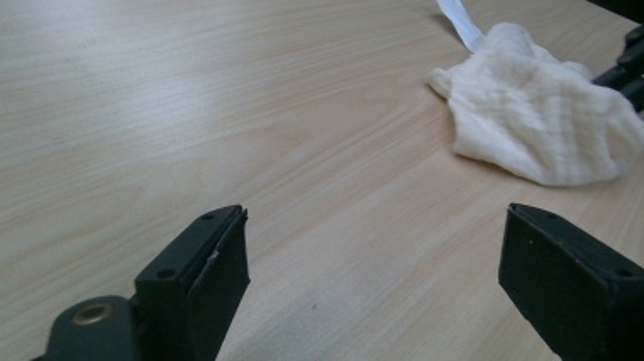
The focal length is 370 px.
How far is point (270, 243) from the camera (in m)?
0.161
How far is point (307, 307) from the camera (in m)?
0.145
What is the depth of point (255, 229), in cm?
16.3
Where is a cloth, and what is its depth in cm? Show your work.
Position in the image: (543, 119)
Endpoints: (451, 66), (620, 174)
Size in pixels = √((620 − 451)² + (174 − 66)²) = 201 px
Physical size ≈ 12.9 cm
Depth = focal length × physical size ÷ size in pixels = 370 × 12.9 ÷ 201 = 23.7 cm
